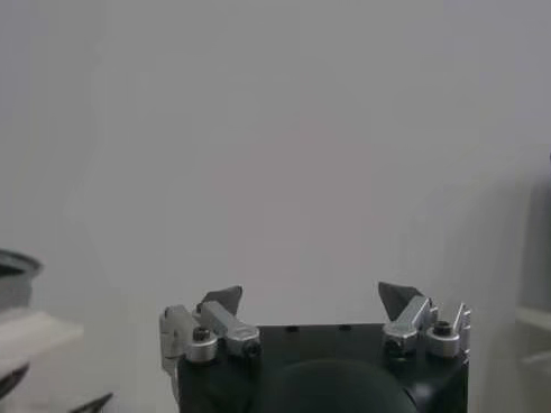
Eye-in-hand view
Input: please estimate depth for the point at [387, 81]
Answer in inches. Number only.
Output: 23.6
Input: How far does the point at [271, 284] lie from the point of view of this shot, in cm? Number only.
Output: 56.0
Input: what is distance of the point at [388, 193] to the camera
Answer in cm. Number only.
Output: 59.0
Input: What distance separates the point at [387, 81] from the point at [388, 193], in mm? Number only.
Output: 185
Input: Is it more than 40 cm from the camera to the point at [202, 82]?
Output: Yes
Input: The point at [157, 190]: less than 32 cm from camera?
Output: No
